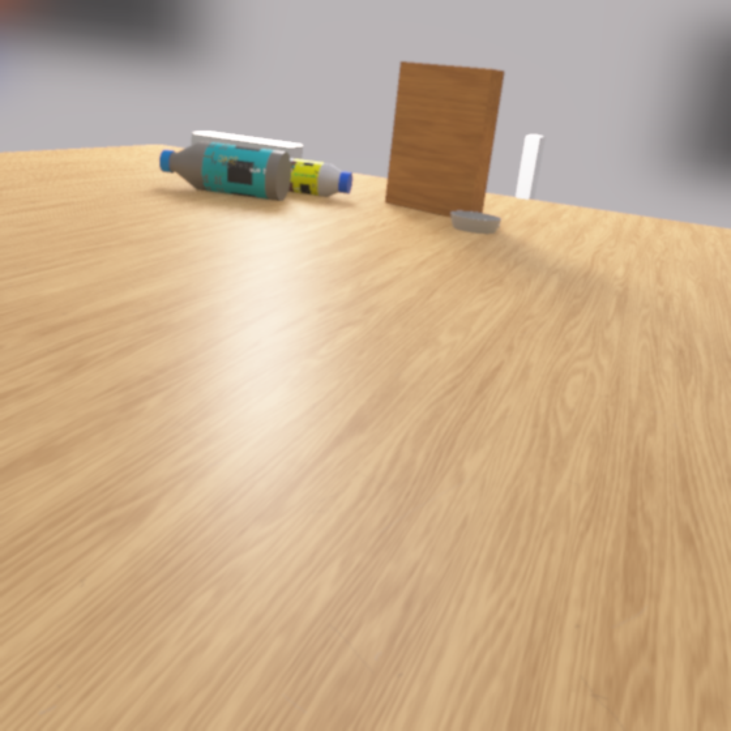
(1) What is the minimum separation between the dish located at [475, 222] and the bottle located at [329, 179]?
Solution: 0.177 metres
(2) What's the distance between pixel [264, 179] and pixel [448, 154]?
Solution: 0.244 metres
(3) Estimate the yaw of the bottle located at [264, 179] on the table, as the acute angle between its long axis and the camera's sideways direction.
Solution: 12 deg
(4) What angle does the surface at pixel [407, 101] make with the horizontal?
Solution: 90 deg
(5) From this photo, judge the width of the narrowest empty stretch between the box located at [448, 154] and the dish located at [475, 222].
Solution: 0.027 metres
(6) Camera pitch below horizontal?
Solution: 20 deg
